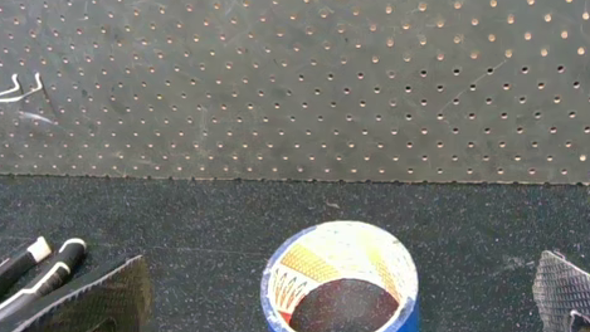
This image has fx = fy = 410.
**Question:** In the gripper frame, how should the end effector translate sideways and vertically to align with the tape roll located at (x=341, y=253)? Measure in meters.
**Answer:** 0.004m left, 0.126m down

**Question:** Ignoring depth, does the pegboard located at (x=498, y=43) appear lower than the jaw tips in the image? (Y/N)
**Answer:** N

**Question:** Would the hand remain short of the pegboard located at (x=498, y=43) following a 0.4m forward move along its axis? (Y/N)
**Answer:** N

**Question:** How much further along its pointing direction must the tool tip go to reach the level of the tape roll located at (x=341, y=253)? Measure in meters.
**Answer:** approximately 0.130m

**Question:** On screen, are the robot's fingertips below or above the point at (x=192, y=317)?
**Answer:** above

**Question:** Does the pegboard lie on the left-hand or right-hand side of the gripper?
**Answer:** right

